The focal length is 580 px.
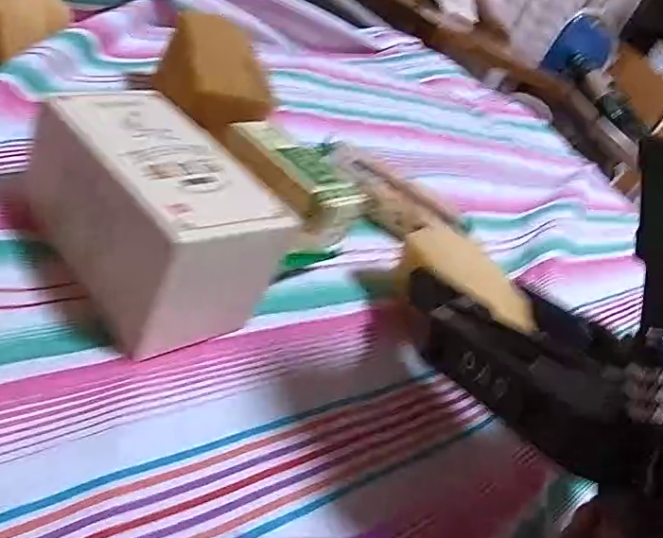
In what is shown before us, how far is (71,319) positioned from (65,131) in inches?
2.58

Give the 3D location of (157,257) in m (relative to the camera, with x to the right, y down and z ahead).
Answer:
(-0.049, -0.004, 0.160)

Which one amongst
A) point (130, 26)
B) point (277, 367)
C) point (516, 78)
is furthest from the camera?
point (516, 78)

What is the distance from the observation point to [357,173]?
327mm

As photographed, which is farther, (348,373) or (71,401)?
(348,373)

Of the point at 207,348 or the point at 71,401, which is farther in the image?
the point at 207,348

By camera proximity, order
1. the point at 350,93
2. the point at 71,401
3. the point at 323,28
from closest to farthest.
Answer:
1. the point at 71,401
2. the point at 350,93
3. the point at 323,28

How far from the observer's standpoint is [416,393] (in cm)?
23.4

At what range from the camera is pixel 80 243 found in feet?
0.60

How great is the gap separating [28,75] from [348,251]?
0.19 m

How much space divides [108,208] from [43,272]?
41 millimetres

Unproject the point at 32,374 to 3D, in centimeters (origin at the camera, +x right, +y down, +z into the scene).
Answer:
(-8.9, 2.9, 15.5)

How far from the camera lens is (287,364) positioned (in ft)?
0.69

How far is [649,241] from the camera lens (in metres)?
0.14

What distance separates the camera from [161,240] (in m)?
0.16

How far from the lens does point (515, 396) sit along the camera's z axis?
16.6 cm

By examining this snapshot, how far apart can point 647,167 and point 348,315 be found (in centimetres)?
14.5

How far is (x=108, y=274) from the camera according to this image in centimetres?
17.6

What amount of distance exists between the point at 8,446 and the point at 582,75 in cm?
202.2

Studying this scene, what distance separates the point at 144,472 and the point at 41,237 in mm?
105

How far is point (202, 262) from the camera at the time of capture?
0.548 ft

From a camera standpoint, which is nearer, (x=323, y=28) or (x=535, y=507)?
(x=535, y=507)

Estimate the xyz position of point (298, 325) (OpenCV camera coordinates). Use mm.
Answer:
(-13, 23, 231)
